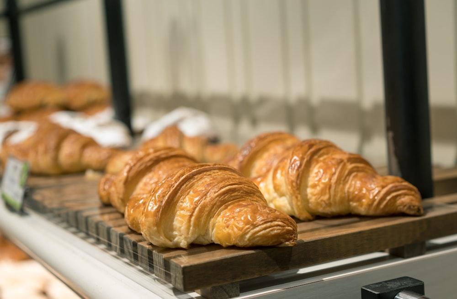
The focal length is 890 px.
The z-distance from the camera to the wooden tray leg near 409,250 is 758 millimeters.
